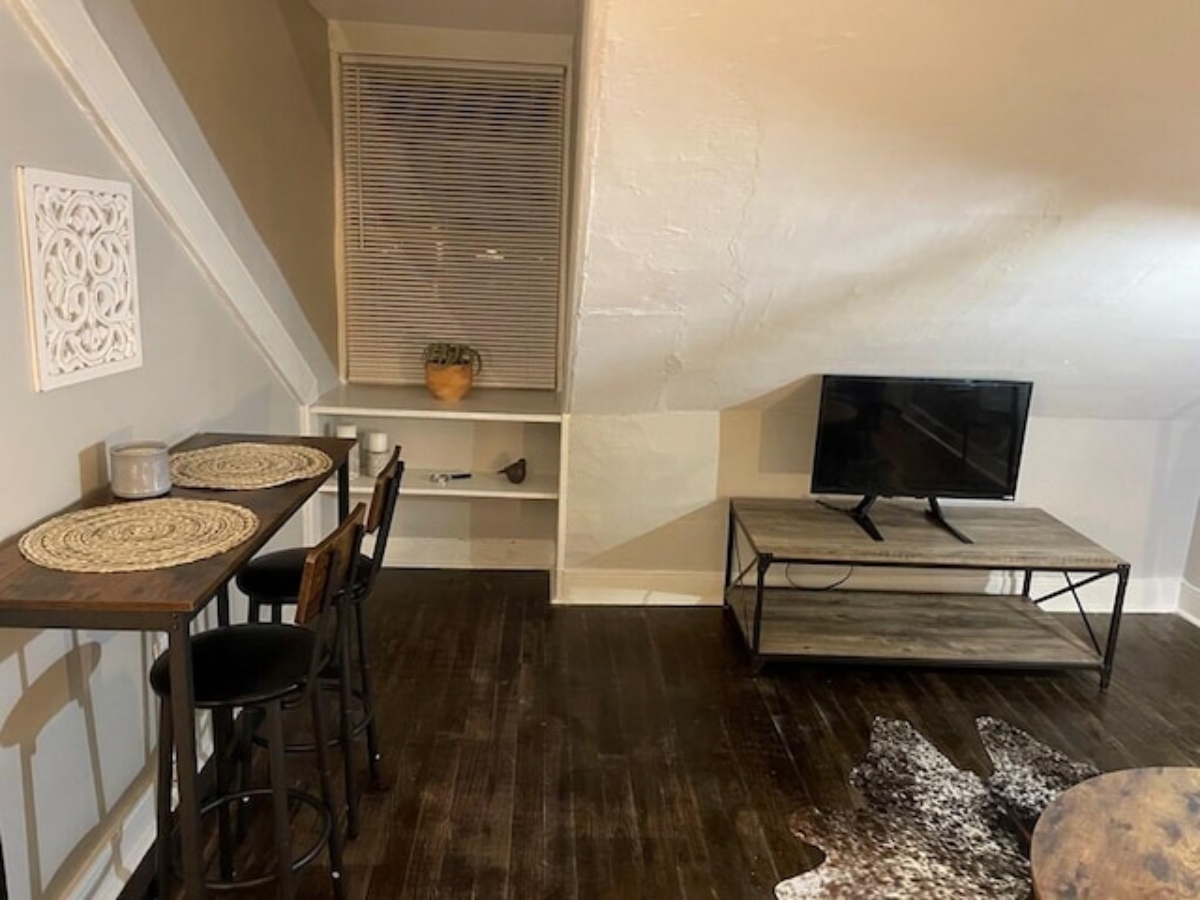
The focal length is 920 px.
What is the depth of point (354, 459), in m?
3.998
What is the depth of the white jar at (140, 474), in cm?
201.0
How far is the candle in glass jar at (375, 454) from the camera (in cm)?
403.5
